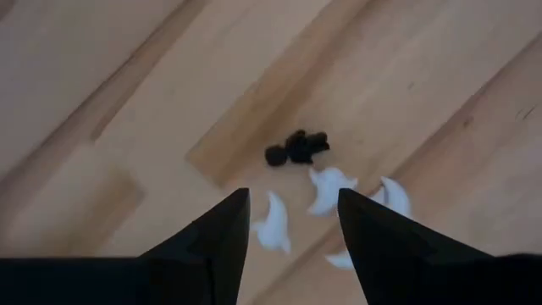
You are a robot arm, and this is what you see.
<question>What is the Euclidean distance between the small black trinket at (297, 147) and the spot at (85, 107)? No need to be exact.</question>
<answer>~12 centimeters.</answer>
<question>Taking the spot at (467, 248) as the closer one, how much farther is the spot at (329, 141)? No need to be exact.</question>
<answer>~9 centimeters.</answer>
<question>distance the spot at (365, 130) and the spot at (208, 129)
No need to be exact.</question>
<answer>~9 centimeters.</answer>
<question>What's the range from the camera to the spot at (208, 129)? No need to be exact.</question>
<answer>~15 centimeters.</answer>
